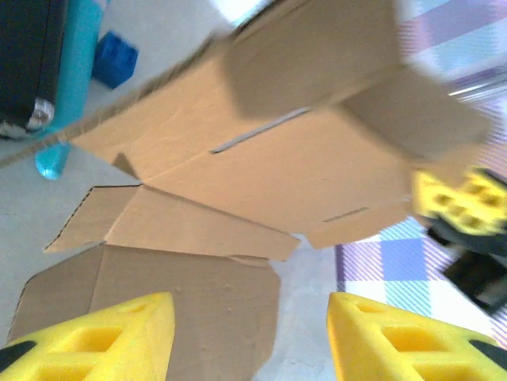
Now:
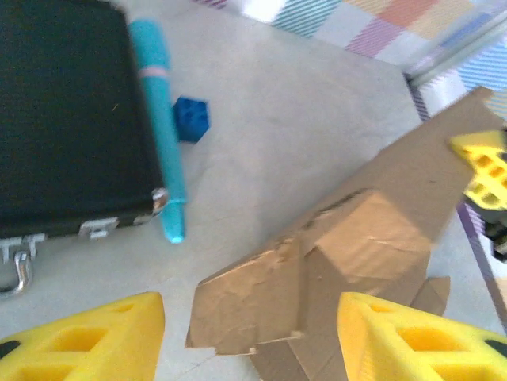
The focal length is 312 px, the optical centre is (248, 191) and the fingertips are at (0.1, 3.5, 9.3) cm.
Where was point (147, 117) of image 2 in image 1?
[62, 26]
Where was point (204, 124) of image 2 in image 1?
[127, 72]
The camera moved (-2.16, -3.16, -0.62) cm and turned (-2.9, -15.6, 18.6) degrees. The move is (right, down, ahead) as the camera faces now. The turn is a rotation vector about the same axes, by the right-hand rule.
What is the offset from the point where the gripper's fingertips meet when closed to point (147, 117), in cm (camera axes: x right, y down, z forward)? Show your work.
Same point in image 1: (62, 26)
Lens distortion: small
Without the rotation = (62, 26) rotated by (2.9, 15.6, -18.6) degrees = (121, 77)
Disparity in y = 77 - 117 = -40 px
Pixels from centre = 77 - 191 = -114 px
Depth = (focal length · move down - pixels from centre · move ahead) / disparity = (312 · (-3.16) - (-114) · (-0.62)) / (-40) = (-985.92 - 70.68) / (-40) = -1056.6 / (-40) = 26.4 cm
Right of the camera = (x - centre x) · depth / focal length = (147 - 248) · 26.4 / 312 = -8.5 cm
Down from the camera = (y - centre y) · depth / focal length = (117 - 191) · 26.4 / 312 = -6.3 cm
From the fingertips = (right, down, depth) - fingertips = (-8.5, -6.3, 26.4) - (0.1, 3.5, 9.3) = (-8.6, -9.8, 17.1) cm
Is that point where the fingertips would close? no
